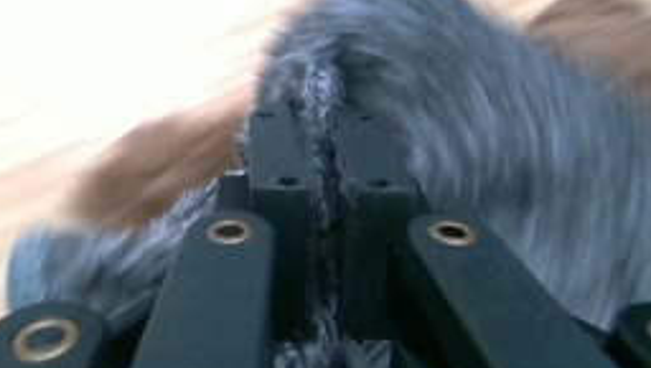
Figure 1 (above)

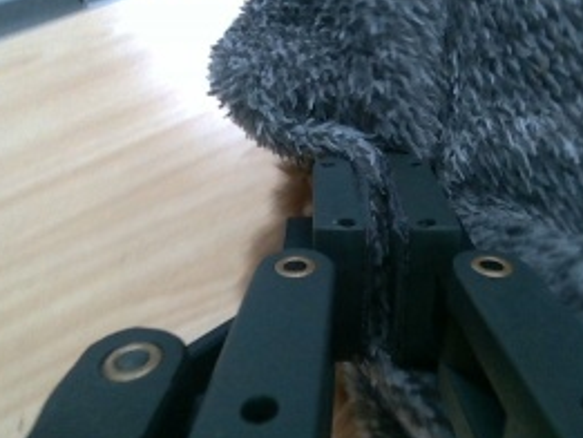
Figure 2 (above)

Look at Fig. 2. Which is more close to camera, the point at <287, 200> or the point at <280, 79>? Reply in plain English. In the comparison between the point at <287, 200> and the point at <280, 79>, the closer to the camera is the point at <280, 79>.
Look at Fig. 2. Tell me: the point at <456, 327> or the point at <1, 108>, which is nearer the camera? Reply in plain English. Looking at the point at <456, 327> and the point at <1, 108>, what sits nearer the lens is the point at <456, 327>.
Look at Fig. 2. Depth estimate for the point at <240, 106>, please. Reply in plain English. The point at <240, 106> lies at roughly 15.0 cm from the camera.
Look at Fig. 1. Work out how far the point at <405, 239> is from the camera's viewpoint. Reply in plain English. The point at <405, 239> sits 7.9 cm from the camera.
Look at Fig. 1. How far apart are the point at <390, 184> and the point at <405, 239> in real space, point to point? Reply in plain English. The actual distance between the point at <390, 184> and the point at <405, 239> is close to 1.1 cm.
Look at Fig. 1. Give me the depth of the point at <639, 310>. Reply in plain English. Seen from the camera, the point at <639, 310> lies at a depth of 6.8 cm.
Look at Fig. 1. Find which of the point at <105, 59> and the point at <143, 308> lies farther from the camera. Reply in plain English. Depth comparison of the point at <105, 59> and the point at <143, 308>: the farther is the point at <105, 59>.
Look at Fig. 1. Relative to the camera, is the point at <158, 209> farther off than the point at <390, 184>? yes
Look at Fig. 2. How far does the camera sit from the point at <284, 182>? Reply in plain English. The range from the camera to the point at <284, 182> is 26.4 cm.
